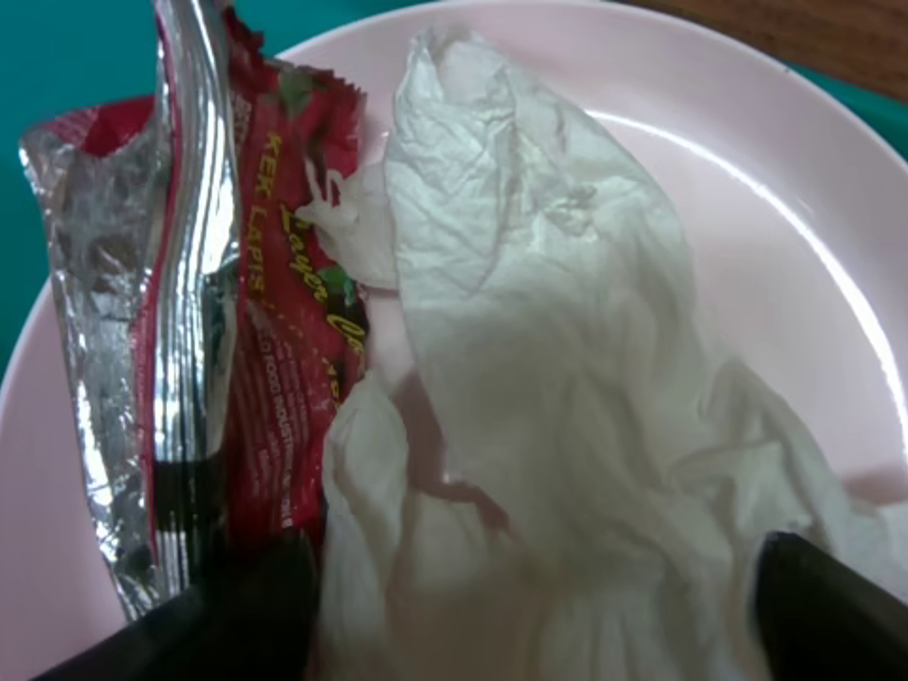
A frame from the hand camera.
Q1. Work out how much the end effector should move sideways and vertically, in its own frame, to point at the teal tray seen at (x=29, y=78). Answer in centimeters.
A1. Shift 12 centimeters left and 7 centimeters up.

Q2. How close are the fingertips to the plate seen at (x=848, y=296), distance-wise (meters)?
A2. approx 0.08 meters

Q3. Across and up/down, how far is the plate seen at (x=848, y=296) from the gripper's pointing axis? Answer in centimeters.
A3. You'd move 6 centimeters right and 3 centimeters up.

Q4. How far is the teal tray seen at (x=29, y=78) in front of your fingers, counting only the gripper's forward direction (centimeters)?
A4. It's 8 centimeters.

